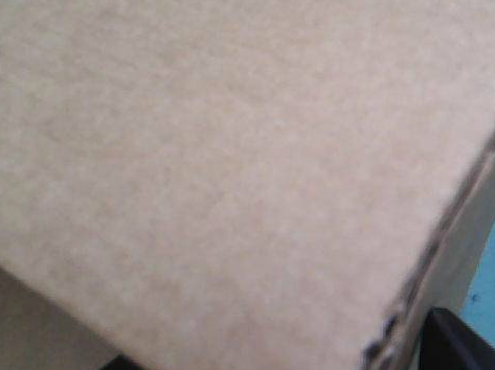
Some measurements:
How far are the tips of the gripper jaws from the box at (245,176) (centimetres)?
5.1 centimetres, roughly.
